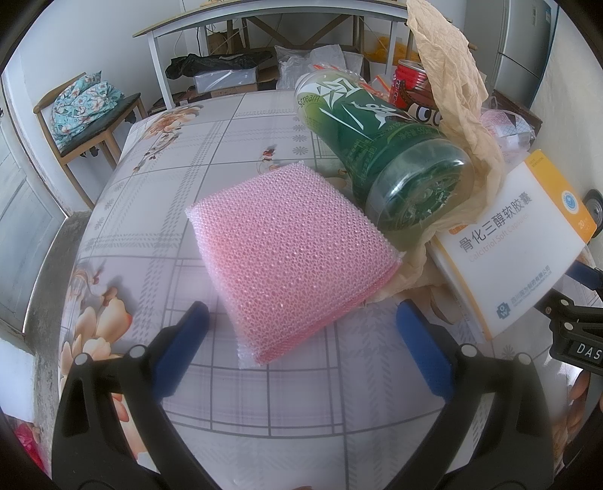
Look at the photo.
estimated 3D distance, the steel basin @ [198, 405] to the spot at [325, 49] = Not found.
3D distance between the flowered table @ [158, 210] and the spot at [206, 192] = 4.8 cm.
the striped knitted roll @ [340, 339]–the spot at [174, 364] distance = Not found.
green bottle (x, y) = [381, 151]
the pink sponge @ [290, 260] range from camera = 11.1 cm.
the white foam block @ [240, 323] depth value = No white foam block in this image.
